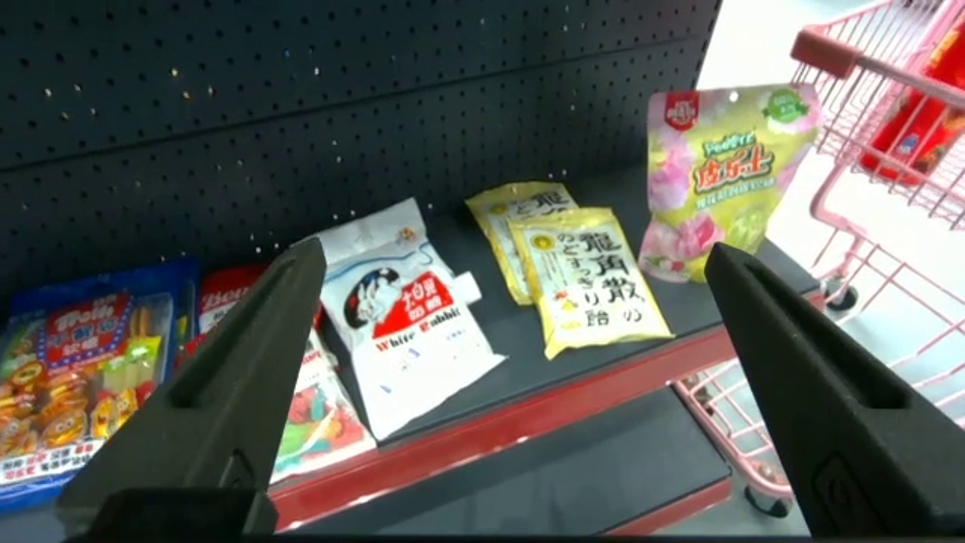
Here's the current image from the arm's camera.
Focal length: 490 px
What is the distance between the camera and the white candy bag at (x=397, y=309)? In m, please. The depth is 0.477 metres.
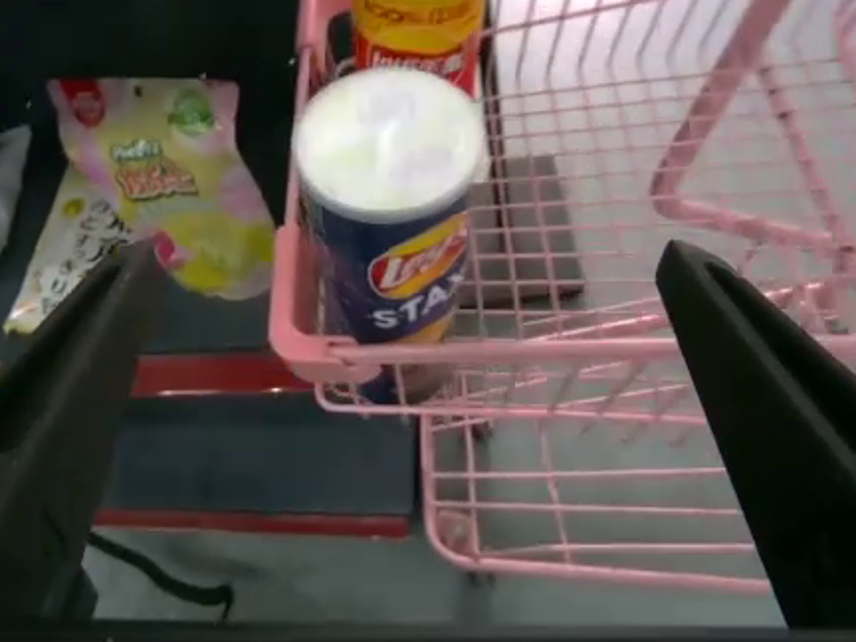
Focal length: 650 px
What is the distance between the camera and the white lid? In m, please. The depth is 0.234 metres.
